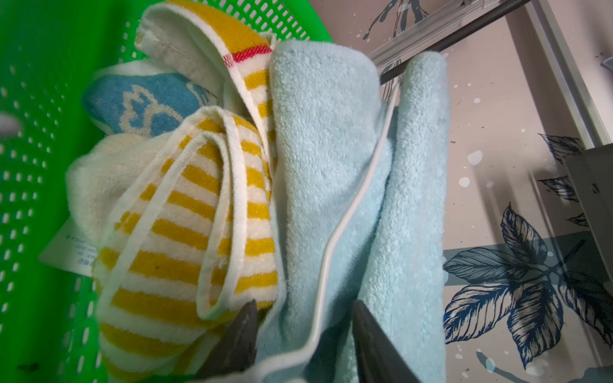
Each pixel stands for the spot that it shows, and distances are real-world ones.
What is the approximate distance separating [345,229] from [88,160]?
0.129m

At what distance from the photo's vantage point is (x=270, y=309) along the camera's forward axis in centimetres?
11.9

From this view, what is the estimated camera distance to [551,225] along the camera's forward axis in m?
0.463

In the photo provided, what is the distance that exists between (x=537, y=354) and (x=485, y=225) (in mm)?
268

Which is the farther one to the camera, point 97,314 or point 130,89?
point 130,89

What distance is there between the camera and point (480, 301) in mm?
521

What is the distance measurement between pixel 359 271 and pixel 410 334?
0.040 metres

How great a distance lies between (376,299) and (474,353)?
64.3 centimetres

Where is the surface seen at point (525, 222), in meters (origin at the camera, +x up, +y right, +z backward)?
(-0.071, 0.500, -0.485)

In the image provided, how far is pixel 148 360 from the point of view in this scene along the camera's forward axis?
9.5 cm

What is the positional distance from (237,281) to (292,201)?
0.146 ft

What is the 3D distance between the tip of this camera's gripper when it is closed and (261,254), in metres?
0.031

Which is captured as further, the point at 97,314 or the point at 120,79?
the point at 120,79

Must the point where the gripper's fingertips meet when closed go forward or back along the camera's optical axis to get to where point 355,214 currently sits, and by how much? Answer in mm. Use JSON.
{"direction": "forward", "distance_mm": 24}

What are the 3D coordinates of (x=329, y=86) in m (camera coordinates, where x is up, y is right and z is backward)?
(0.052, 0.013, -0.115)

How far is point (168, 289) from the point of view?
9.5 centimetres

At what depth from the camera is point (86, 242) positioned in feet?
0.361

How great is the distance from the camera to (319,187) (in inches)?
4.48

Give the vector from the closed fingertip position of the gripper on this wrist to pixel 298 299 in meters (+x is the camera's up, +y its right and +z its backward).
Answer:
(-0.007, -0.004, -0.025)

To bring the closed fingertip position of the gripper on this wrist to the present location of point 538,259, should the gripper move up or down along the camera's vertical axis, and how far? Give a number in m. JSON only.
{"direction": "down", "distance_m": 0.095}

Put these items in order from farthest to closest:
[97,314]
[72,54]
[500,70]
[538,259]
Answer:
1. [500,70]
2. [538,259]
3. [72,54]
4. [97,314]

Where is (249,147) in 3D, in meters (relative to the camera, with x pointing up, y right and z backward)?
(0.020, -0.028, -0.110)

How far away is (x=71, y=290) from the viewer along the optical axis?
0.108 meters

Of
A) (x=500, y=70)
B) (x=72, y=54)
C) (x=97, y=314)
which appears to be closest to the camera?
(x=97, y=314)

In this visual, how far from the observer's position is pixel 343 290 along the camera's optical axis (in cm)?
12.3

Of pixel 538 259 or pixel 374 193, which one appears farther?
pixel 538 259

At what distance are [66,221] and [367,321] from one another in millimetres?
149
